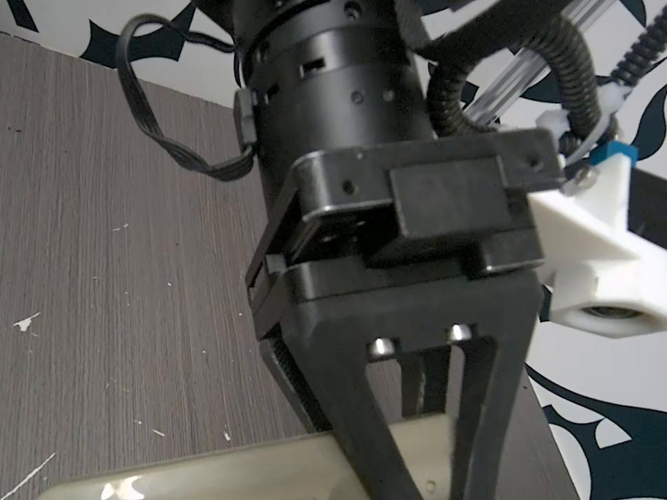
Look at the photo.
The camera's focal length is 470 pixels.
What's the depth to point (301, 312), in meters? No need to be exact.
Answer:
About 0.11 m
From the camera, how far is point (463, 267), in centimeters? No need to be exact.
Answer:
About 13 cm
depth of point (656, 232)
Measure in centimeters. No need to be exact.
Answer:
About 17 cm
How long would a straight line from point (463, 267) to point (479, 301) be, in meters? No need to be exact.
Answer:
About 0.01 m
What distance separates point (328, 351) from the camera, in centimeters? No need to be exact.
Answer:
About 11 cm
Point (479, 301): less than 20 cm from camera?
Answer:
Yep
